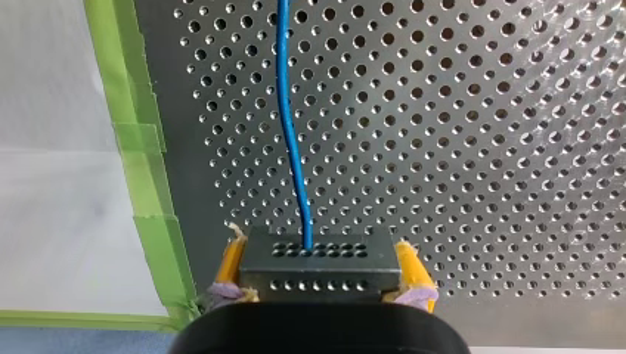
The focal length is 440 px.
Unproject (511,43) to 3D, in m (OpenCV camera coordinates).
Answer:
(0.135, -0.100, 0.307)

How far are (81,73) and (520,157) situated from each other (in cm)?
35.6

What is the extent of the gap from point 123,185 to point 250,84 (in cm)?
16.1

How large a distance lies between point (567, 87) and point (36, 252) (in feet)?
1.70

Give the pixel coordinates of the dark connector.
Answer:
(318, 267)

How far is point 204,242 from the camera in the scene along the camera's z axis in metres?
0.43

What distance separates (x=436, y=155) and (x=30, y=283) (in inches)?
17.95

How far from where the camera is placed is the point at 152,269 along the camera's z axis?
17.82 inches

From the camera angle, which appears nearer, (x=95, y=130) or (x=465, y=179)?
(x=465, y=179)

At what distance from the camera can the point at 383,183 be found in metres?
0.37

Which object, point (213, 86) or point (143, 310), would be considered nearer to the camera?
point (213, 86)

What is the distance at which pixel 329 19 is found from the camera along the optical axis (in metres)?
0.32

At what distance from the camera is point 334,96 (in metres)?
0.35

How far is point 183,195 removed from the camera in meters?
0.40

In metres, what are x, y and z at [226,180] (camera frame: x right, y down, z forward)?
(-0.078, -0.008, 0.390)

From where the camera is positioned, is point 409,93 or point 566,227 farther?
point 566,227

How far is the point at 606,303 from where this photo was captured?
0.40m

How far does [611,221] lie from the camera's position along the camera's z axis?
360mm
